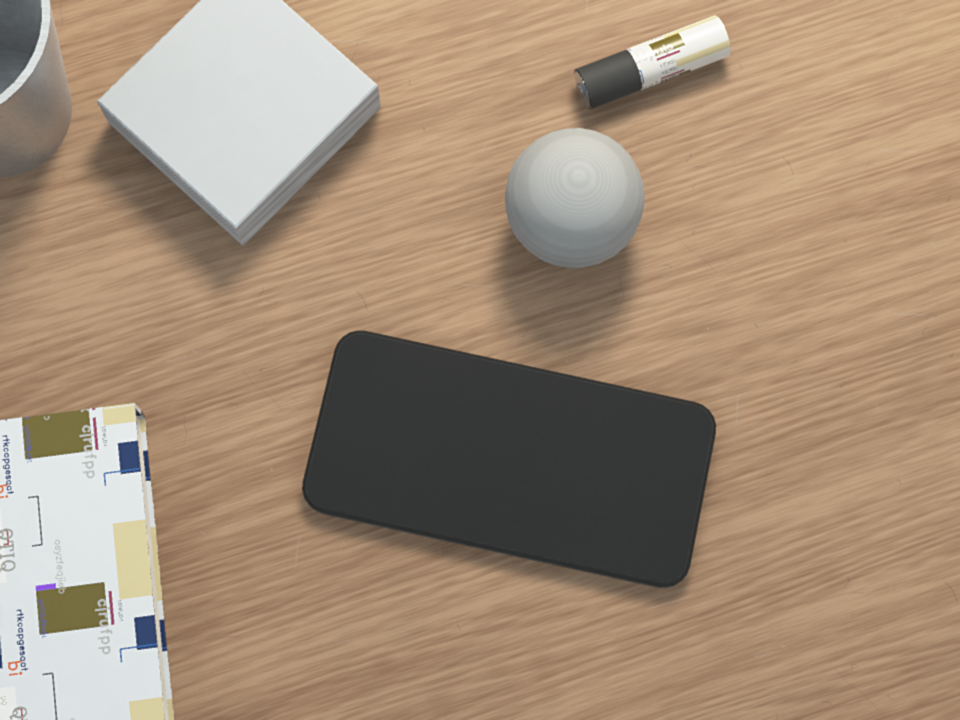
sensor-to-box at (241, 107) distance (centimetres):
74.8
camera-to-ball at (574, 198) distance (centimetres):
71.2
the phone at (510, 459) camera distance (centimetres):
73.7
distance camera to the spot at (158, 84) (centimetres):
75.0
est. distance the box at (241, 107) to the phone at (510, 459) (centimetres):
18.2
the battery at (652, 62) distance to camera (centimetres):
76.4
camera-to-spot at (294, 65) distance (centimetres):
75.2
distance between the spot at (294, 65) and the ball at (574, 198) (centimetres):
13.4
